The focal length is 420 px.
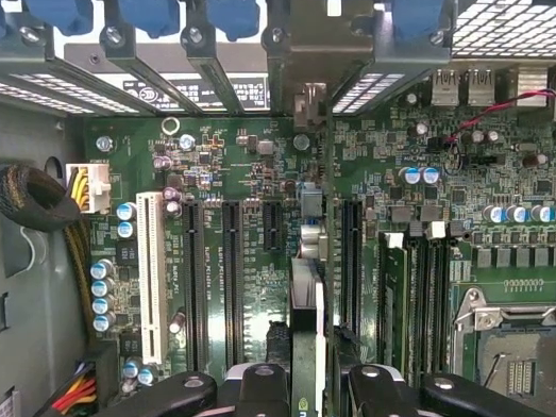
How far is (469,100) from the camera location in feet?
0.66

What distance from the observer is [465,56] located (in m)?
0.18

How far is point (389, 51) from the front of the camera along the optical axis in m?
0.11

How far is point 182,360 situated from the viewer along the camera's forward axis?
224mm

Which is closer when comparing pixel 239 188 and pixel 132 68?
pixel 132 68

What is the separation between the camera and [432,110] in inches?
8.34

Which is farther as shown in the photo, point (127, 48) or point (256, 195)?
point (256, 195)

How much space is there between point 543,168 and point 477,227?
0.153 feet

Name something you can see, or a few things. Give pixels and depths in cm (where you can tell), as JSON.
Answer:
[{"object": "gpu", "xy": [308, 309]}, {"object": "motherboard", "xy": [217, 161], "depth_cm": 21.7}]

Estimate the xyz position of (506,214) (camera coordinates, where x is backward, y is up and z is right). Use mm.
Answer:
(-218, -3, 122)

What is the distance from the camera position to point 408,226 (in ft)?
0.67

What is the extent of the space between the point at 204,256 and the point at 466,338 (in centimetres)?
14.8

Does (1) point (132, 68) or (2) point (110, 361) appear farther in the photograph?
(2) point (110, 361)

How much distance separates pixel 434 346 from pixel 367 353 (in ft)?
0.12

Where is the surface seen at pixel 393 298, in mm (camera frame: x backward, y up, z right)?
(-205, -44, 57)

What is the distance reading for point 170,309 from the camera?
0.727 ft

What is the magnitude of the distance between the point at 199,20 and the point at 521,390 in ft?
0.81

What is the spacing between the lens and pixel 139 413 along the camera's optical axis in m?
0.09
